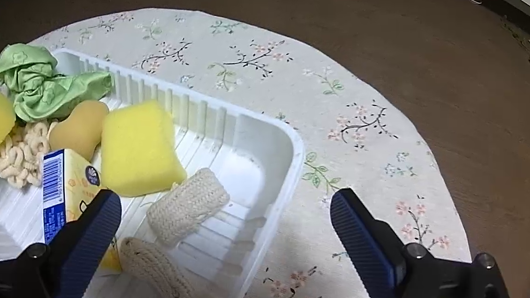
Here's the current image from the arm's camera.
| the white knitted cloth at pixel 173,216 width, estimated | 2.8 cm. |
